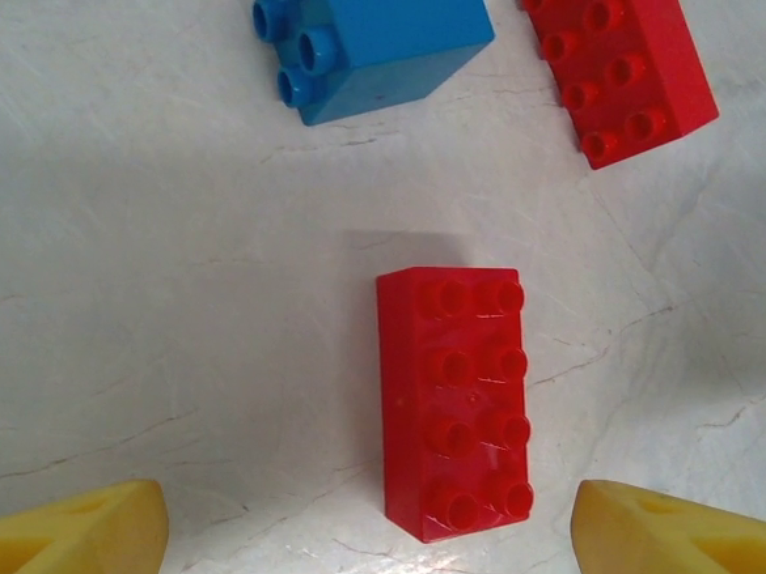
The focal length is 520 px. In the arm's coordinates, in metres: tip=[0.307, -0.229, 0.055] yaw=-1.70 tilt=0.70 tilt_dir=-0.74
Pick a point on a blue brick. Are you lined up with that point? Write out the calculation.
Blue brick: at (354, 58)
Going straight down, the gripper lands at: (305, 474)
Error right in the image ≈ -0.002 m
Error up in the image ≈ 0.086 m
Image right, in the arm's axes = (cos(yaw), sin(yaw)) = (cos(-1.70), sin(-1.70)) = (-0.129, -0.992)
Image up, in the arm's axes = (-sin(yaw), cos(yaw)) = (0.992, -0.129)
Move = error right × image right + error up × image up = -0.002 × (-0.129, -0.992) + 0.086 × (0.992, -0.129) = (0.086, -0.009) m
Goal = tip + move = (0.307, -0.229) + (0.086, -0.009) = (0.393, -0.238) m
Length of the move = √(0.086² + (-0.009)²) = 0.086 m
Lined up (within 0.02 m)? 0.086 ≥ 0.02, so no
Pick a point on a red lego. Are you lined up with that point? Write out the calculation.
Red lego: at (456, 425)
Going straight down, the gripper lands at: (305, 474)
Error right in the image ≈ 0.028 m
Error up in the image ≈ 0.013 m
Image right, in the arm's axes = (cos(yaw), sin(yaw)) = (cos(-1.70), sin(-1.70)) = (-0.129, -0.992)
Image up, in the arm's axes = (-sin(yaw), cos(yaw)) = (0.992, -0.129)
Move = error right × image right + error up × image up = 0.028 × (-0.129, -0.992) + 0.013 × (0.992, -0.129) = (0.009, -0.029) m
Goal = tip + move = (0.307, -0.229) + (0.009, -0.029) = (0.316, -0.258) m
Length of the move = √(0.009² + (-0.029)²) = 0.030 m
Lined up (within 0.02 m)? 0.030 ≥ 0.02, so no
